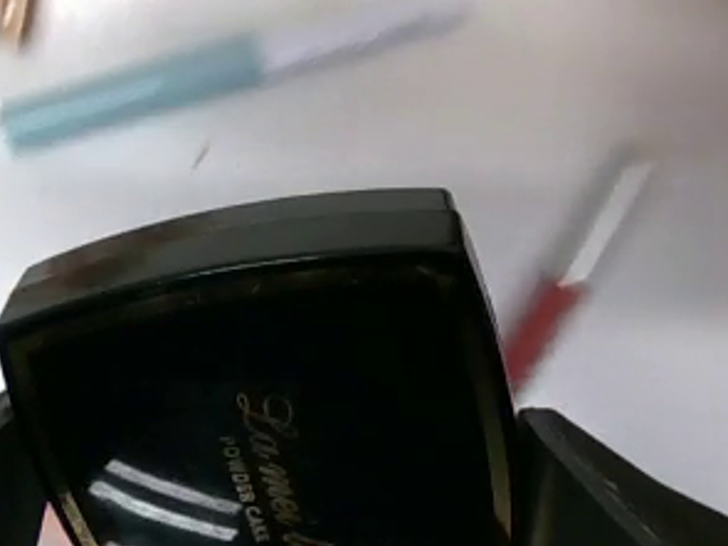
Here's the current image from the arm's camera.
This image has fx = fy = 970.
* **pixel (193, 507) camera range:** 13.5 centimeters
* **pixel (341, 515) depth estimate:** 13.5 centimeters
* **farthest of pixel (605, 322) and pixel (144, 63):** pixel (605, 322)
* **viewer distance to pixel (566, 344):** 30.0 centimeters
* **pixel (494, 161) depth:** 28.1 centimeters
